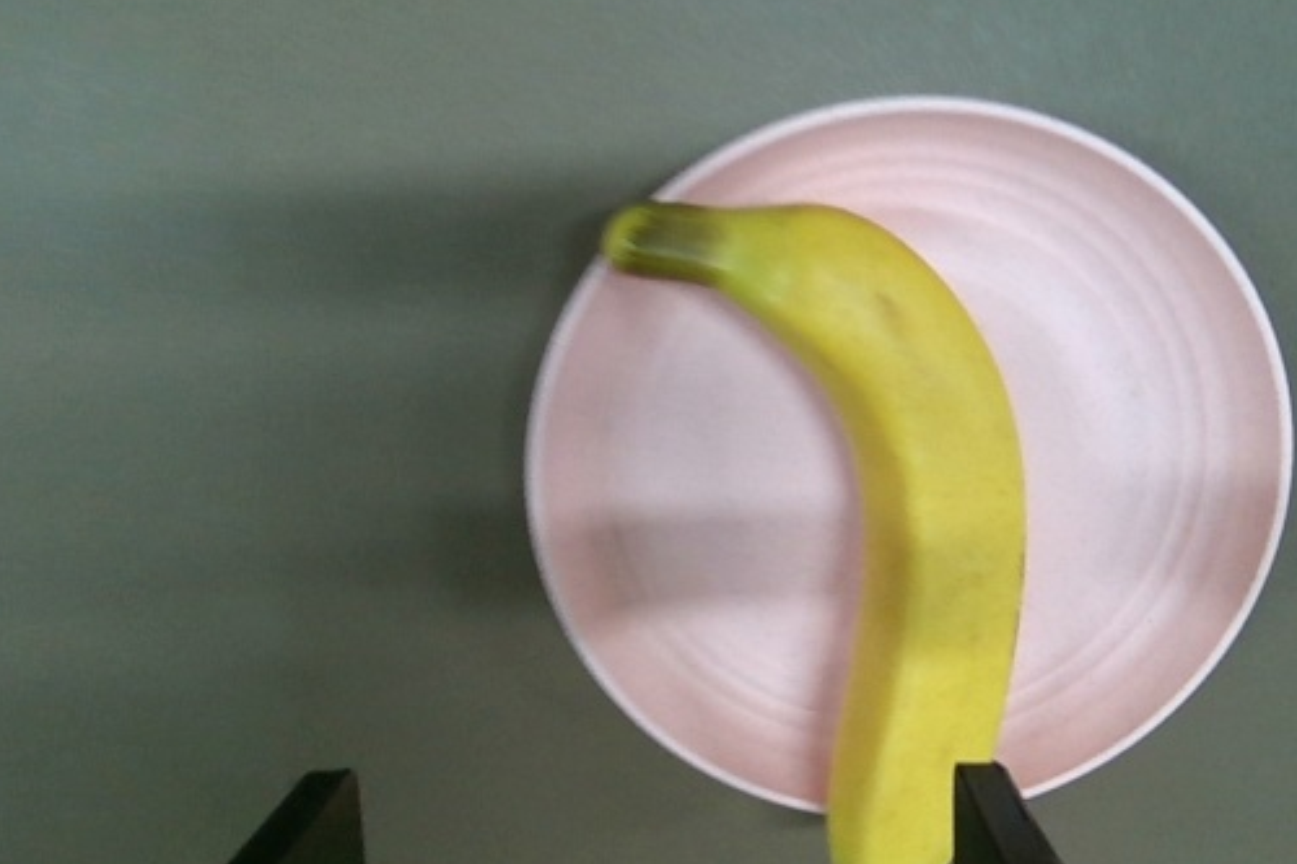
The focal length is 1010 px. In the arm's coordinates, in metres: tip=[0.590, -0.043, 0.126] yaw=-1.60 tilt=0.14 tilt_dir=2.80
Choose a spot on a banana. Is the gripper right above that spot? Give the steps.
Banana: pixel (859, 310)
Where the gripper would land: (701, 520)
Error right in the image ≈ 0.040 m
Error up in the image ≈ 0.064 m
Image right, in the arm's axes = (cos(yaw), sin(yaw)) = (cos(-1.60), sin(-1.60)) = (-0.029, -1.000)
Image up, in the arm's axes = (-sin(yaw), cos(yaw)) = (1.000, -0.029)
Move = error right × image right + error up × image up = 0.040 × (-0.029, -1.000) + 0.064 × (1.000, -0.029) = (0.063, -0.042) m
Goal = tip + move = (0.590, -0.043) + (0.063, -0.042) = (0.653, -0.085) m
Distance to move = √(0.063² + (-0.042)²) = 0.076 m
Lined up (within 0.02 m)? 0.076 ≥ 0.02, so no
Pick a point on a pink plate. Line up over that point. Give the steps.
Pink plate: pixel (693, 491)
Where the gripper would land: (701, 520)
Error right in the image ≈ -0.002 m
Error up in the image ≈ 0.009 m
Image right, in the arm's axes = (cos(yaw), sin(yaw)) = (cos(-1.60), sin(-1.60)) = (-0.029, -1.000)
Image up, in the arm's axes = (-sin(yaw), cos(yaw)) = (1.000, -0.029)
Move = error right × image right + error up × image up = -0.002 × (-0.029, -1.000) + 0.009 × (1.000, -0.029) = (0.009, 0.002) m
Goal = tip + move = (0.590, -0.043) + (0.009, 0.002) = (0.599, -0.041) m
Distance to move = √(0.009² + 0.002²) = 0.009 m
Lined up before moving (within 0.02 m)? 0.009 < 0.02, so yes
